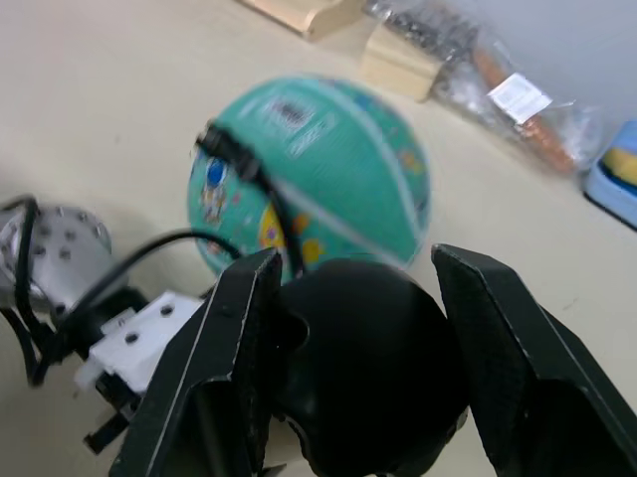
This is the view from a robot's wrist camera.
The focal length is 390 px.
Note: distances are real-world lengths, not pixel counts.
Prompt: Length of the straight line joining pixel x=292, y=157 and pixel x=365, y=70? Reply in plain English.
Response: 387 mm or so.

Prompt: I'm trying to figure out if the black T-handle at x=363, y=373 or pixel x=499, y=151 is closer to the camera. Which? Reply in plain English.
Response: The black T-handle at x=363, y=373 is the nearer one.

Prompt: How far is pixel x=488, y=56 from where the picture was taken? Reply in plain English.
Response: Roughly 552 mm.

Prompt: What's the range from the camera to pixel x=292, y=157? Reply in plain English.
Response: The depth is 215 mm.

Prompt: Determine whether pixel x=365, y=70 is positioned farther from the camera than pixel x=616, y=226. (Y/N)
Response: Y

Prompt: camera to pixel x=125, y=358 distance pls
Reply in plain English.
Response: I'd estimate 180 mm.

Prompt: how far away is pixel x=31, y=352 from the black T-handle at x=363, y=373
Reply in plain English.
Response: Straight line: 272 mm.

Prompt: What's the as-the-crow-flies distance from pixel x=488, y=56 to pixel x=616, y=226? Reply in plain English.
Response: About 286 mm.

